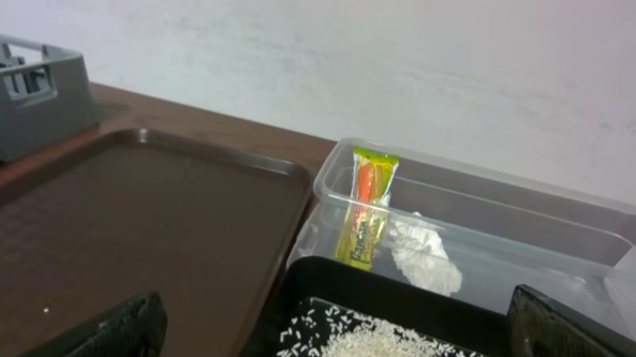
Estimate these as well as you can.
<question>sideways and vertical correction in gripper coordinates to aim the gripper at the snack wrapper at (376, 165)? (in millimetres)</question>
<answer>Right: 46 mm, down: 50 mm</answer>
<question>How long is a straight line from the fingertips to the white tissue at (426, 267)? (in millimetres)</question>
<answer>Around 253 mm</answer>
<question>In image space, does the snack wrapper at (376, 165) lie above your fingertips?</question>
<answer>Yes</answer>
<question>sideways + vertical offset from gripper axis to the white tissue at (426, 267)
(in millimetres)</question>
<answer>Right: 90 mm, down: 130 mm</answer>
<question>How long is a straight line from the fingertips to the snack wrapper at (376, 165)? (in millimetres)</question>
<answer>Around 266 mm</answer>
